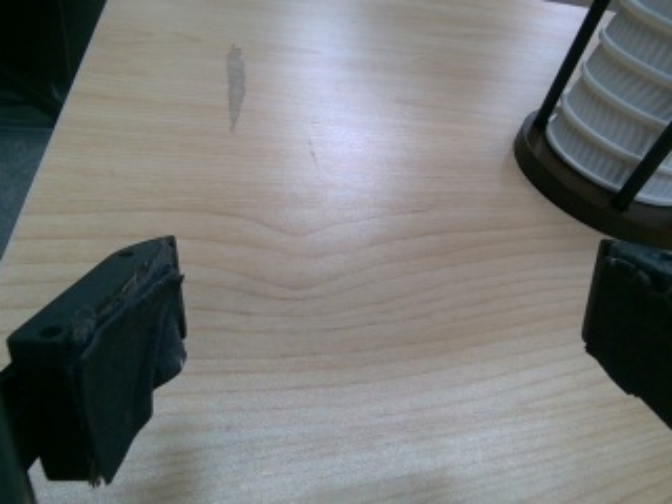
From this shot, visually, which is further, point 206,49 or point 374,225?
point 206,49

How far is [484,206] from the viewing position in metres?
0.203

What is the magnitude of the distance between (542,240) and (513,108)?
0.123 m

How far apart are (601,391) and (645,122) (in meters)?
0.116

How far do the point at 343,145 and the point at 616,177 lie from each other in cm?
12.5

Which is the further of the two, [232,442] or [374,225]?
[374,225]

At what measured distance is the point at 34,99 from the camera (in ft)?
4.327

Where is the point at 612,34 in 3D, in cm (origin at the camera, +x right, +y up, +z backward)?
(12.0, 9.5, -19.7)

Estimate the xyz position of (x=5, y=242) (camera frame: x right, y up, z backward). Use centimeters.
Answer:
(-75.3, 2.1, -103.4)

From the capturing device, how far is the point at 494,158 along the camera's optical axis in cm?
23.3

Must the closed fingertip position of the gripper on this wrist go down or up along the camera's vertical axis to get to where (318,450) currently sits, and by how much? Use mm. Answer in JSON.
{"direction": "down", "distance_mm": 43}

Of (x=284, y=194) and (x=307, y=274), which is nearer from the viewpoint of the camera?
(x=307, y=274)

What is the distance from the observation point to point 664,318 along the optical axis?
0.076m

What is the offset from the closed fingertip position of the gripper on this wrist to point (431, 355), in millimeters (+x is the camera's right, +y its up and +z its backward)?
(20, -25, -29)

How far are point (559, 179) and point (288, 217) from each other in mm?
128

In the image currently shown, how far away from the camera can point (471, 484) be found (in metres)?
0.117

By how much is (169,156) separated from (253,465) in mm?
129

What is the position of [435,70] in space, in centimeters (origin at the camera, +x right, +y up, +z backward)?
(6.6, 12.0, -30.0)

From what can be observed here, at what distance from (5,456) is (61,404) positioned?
0.044 ft

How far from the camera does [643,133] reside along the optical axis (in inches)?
7.51

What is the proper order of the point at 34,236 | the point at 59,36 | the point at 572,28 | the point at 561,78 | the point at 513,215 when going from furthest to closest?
the point at 59,36 > the point at 572,28 > the point at 561,78 > the point at 513,215 > the point at 34,236

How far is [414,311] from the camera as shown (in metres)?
0.154

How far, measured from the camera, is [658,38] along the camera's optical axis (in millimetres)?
176

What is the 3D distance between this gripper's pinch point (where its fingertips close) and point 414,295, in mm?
49

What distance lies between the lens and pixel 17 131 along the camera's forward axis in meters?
1.318

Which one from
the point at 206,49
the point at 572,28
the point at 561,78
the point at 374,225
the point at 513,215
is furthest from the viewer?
the point at 572,28

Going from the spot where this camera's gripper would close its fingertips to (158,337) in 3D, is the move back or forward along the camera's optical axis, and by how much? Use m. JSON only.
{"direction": "back", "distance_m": 0.031}
